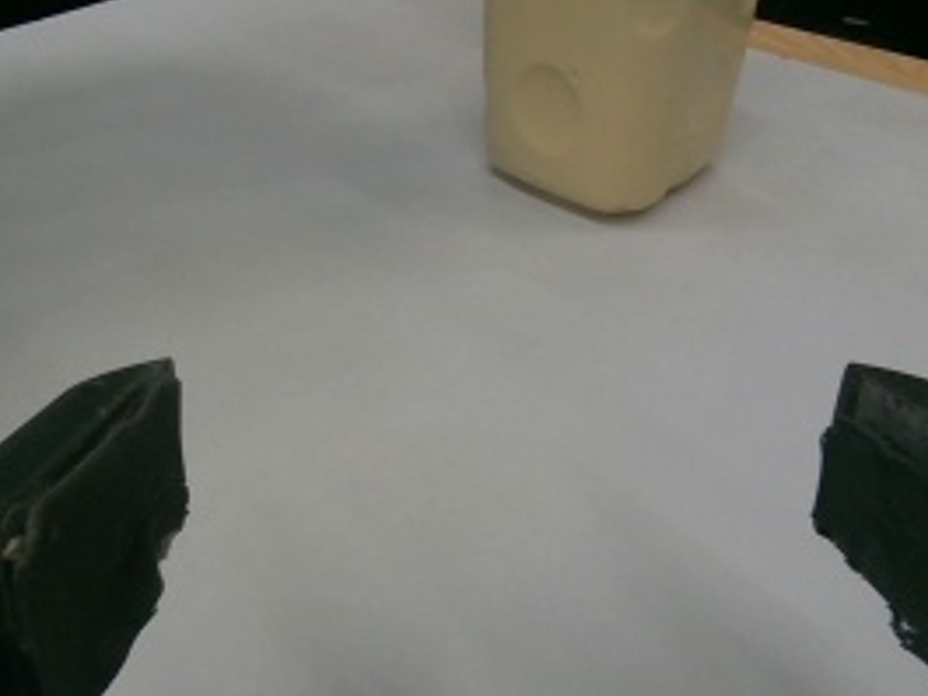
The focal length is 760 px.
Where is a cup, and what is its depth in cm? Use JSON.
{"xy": [621, 61], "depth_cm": 25.3}
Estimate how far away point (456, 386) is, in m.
0.24
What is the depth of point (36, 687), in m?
0.06
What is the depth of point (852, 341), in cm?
24.4
